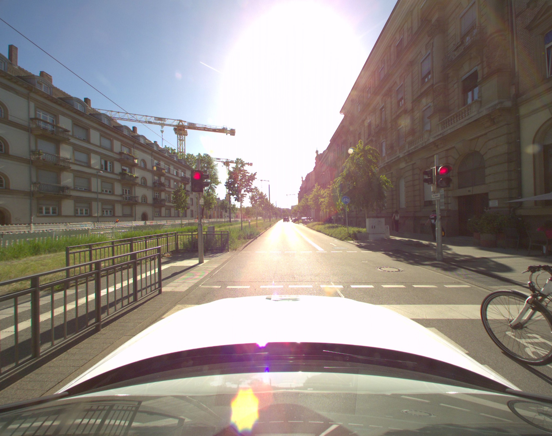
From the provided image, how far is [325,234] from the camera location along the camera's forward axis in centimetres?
1962

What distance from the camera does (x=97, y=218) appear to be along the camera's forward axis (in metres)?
27.5

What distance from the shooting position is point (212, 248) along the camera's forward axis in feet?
32.7

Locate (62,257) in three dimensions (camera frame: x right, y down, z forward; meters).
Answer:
(-9.79, 1.80, 9.29)

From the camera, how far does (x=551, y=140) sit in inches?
323

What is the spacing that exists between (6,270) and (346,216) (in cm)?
3656

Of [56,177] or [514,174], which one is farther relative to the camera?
[56,177]

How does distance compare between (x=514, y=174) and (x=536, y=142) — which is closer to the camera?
(x=536, y=142)

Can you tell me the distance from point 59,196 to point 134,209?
1182cm

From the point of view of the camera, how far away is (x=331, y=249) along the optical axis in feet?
33.2

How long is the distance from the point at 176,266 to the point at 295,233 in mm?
15631

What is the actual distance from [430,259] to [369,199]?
7961mm

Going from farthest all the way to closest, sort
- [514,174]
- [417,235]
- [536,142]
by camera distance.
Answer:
[417,235], [514,174], [536,142]

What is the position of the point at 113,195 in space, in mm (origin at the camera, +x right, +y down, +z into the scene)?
(-24528, -3039, 30437)

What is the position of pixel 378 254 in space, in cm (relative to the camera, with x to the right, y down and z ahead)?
(409, 156, 856)

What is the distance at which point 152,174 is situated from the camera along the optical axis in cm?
3973

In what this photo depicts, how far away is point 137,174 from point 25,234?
91.7ft

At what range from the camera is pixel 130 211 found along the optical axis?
111 ft

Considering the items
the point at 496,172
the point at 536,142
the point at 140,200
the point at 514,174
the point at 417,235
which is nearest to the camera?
the point at 536,142

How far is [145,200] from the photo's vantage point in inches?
1482

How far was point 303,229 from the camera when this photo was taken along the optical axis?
27.6m

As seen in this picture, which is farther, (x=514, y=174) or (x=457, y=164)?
(x=457, y=164)

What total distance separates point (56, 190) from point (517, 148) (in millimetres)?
38053
